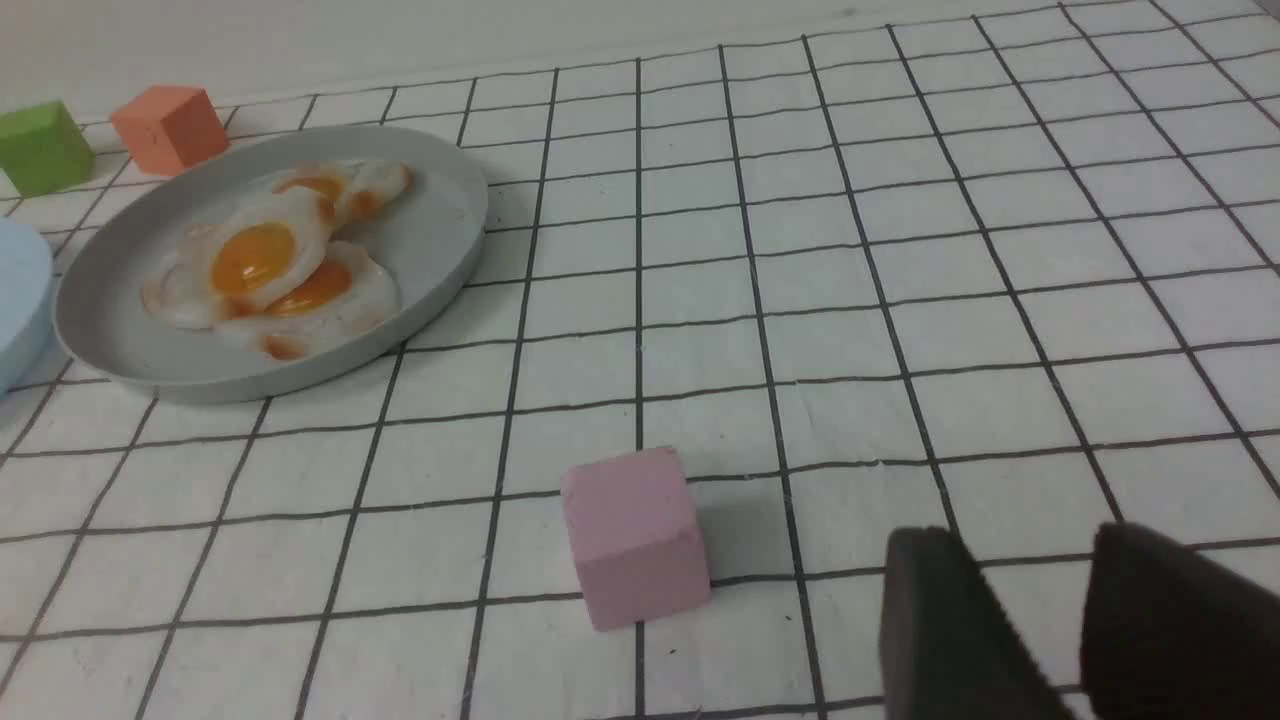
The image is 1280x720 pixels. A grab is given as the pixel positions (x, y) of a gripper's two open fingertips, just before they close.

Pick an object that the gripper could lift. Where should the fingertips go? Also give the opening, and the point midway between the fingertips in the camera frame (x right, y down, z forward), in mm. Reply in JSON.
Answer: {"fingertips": [[342, 335], [380, 391]], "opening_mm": 42, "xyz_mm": [-117, -6, 356]}

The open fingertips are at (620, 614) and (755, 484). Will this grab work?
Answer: No

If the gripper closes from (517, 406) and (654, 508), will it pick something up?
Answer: No

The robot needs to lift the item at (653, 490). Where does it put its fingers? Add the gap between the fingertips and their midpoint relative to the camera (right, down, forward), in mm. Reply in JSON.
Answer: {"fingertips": [[544, 580], [733, 534]], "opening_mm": 58, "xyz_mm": [-6, 54, 270]}

